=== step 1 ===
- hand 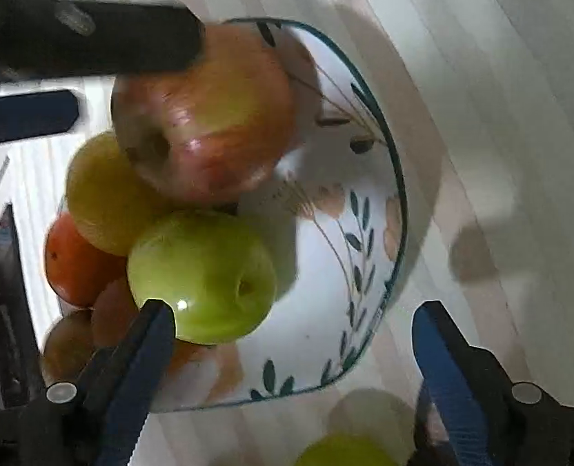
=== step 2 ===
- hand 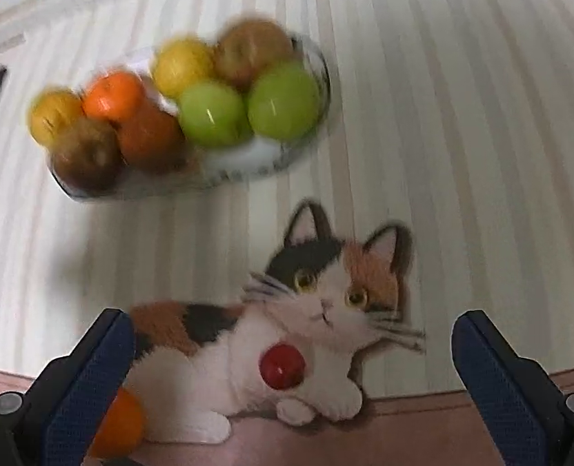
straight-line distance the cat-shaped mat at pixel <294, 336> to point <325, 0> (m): 0.330
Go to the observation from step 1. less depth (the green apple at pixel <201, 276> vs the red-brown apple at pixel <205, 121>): red-brown apple
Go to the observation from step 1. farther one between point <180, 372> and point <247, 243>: point <180, 372>
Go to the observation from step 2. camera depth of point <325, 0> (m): 0.395
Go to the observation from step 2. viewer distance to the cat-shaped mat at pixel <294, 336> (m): 0.298
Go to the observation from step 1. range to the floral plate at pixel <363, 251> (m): 0.149
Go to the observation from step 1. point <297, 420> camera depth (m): 0.186
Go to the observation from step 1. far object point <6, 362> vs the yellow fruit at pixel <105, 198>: point <6, 362>
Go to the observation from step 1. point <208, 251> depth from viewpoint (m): 0.141
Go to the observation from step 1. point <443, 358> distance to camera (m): 0.091
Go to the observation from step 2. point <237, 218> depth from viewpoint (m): 0.336
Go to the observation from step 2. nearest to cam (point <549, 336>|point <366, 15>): point <549, 336>
